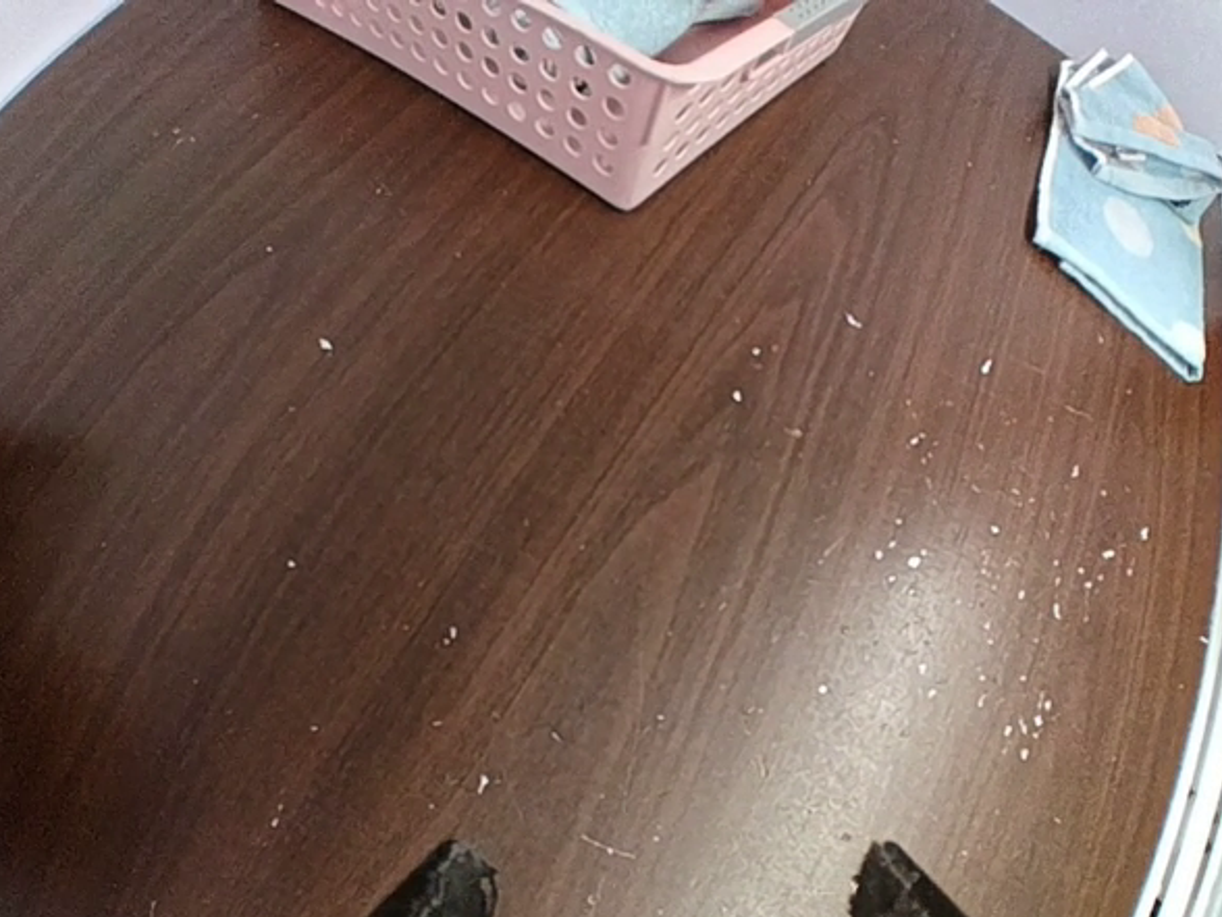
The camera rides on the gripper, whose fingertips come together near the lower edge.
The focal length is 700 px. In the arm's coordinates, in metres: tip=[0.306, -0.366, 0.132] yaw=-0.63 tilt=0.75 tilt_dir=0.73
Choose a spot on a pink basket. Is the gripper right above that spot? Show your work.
Pink basket: pixel (622, 119)
Where the gripper would land: (592, 804)
Error right in the image: about -0.005 m (measured parallel to the ground, though from here the point appears right of the landing spot)
Error up in the image: about 0.218 m
Image right, in the arm's axes = (cos(yaw), sin(yaw)) = (cos(-0.63), sin(-0.63)) = (0.808, -0.589)
Image up, in the arm's axes = (-sin(yaw), cos(yaw)) = (0.589, 0.808)
Move = error right * image right + error up * image up = -0.005 * (0.808, -0.589) + 0.218 * (0.589, 0.808) = (0.124, 0.179) m
Target = tip + move = (0.306, -0.366) + (0.124, 0.179) = (0.430, -0.187) m
Length of the move = sqrt(0.124^2 + 0.179^2) = 0.218 m
Lined up (within 0.02 m)? 0.218 >= 0.02, so no
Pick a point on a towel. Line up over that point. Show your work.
Towel: pixel (649, 25)
Where the gripper would land: (592, 804)
Error right in the image: about 0.003 m
Error up in the image: about 0.282 m
Image right, in the arm's axes = (cos(yaw), sin(yaw)) = (cos(-0.63), sin(-0.63)) = (0.808, -0.589)
Image up, in the arm's axes = (-sin(yaw), cos(yaw)) = (0.589, 0.808)
Move = error right * image right + error up * image up = 0.003 * (0.808, -0.589) + 0.282 * (0.589, 0.808) = (0.169, 0.226) m
Target = tip + move = (0.306, -0.366) + (0.169, 0.226) = (0.475, -0.140) m
Length of the move = sqrt(0.169^2 + 0.226^2) = 0.282 m
Lined up before the move (within 0.02 m)? 0.282 >= 0.02, so no
